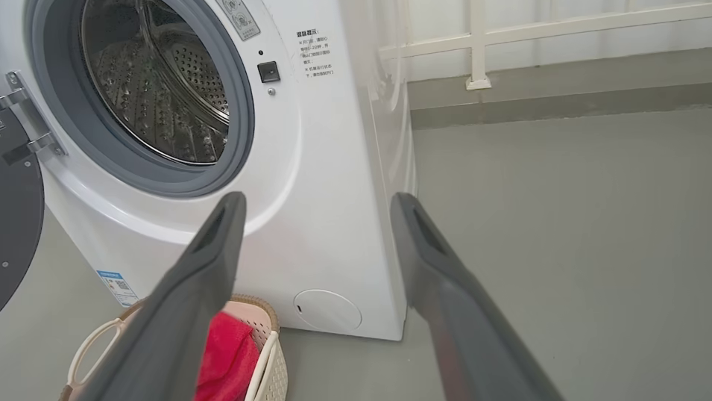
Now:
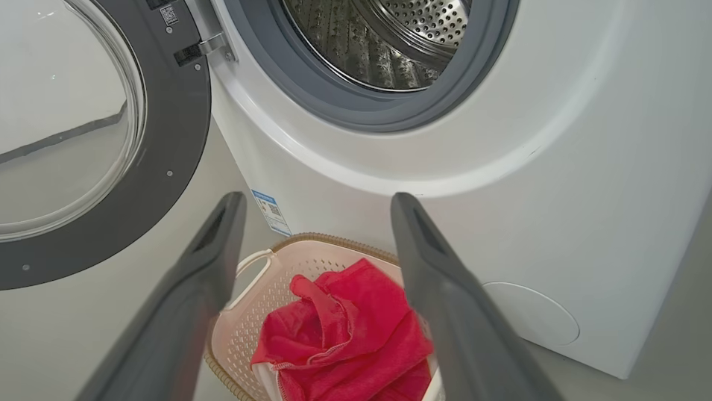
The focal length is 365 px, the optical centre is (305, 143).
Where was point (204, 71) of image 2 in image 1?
[34, 166]
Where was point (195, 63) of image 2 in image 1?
[25, 161]
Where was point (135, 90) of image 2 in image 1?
out of view
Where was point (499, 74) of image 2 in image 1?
[256, 146]
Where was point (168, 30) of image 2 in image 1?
out of view
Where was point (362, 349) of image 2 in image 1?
[201, 374]
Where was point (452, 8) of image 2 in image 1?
hidden
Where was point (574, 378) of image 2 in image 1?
[366, 351]
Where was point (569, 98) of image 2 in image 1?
[292, 157]
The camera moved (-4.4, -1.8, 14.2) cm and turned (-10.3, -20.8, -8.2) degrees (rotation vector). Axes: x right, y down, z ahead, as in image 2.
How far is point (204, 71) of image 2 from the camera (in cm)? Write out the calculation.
In image 1: (34, 166)
Lens distortion: small
Corrected for the turn = (34, 166) rotated by (10.3, 20.8, 8.2) degrees = (204, 77)
Shift in y = 77 − 71 = 6 px, too small to triangulate
Depth ≈ 45.9 cm
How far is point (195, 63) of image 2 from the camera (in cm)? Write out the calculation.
In image 1: (25, 161)
Lens distortion: small
Corrected for the turn = (25, 161) rotated by (10.3, 20.8, 8.2) degrees = (198, 72)
Shift in y = 72 − 63 = 9 px, too small to triangulate
Depth ≈ 44.9 cm
